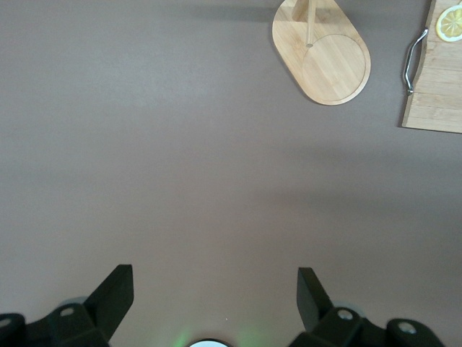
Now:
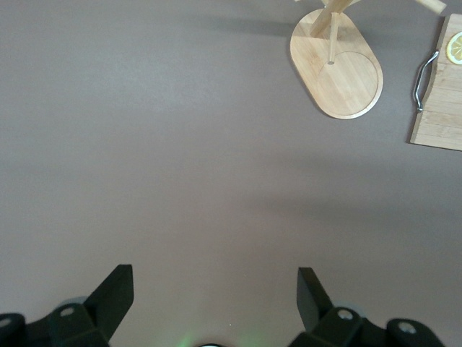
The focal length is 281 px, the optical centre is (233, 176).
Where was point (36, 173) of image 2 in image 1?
[23, 175]
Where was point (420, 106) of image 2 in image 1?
[411, 88]
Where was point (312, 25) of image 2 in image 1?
[293, 8]
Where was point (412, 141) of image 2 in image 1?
[404, 125]
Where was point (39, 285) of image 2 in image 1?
[34, 286]
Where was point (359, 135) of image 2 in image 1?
[348, 121]
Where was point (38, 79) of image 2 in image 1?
[18, 79]
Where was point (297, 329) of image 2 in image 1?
[294, 321]
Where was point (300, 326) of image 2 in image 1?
on the gripper
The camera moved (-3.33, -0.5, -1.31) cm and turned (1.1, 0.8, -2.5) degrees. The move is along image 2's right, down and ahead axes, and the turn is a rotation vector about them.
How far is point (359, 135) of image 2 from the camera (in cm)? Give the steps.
In image 1: (348, 121)
Lens distortion: small
Without the rotation = (348, 121) rotated by (-1.1, -0.8, 2.5) degrees = (345, 132)
Shift in x = 345 − 359 = -14 px
Pixels from centre = 345 − 233 = 112 px
Depth = (focal length × move right − pixels from centre × move ahead) / shift = (281 × (-3.33) − 112 × (-1.31)) / (-14) = (-935.73 − (-146.72)) / (-14) = -789.01 / (-14) = 56.4 cm
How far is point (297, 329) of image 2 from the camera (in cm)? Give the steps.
In image 1: (294, 321)
Lens distortion: small
Without the rotation = (294, 321) rotated by (-1.1, -0.8, 2.5) degrees = (284, 330)
Shift in x = 284 − 297 = -13 px
Pixels from centre = 284 − 233 = 51 px
Depth = (focal length × move right − pixels from centre × move ahead) / shift = (281 × (-3.33) − 51 × (-1.31)) / (-13) = (-935.73 − (-66.81)) / (-13) = -868.92 / (-13) = 66.8 cm
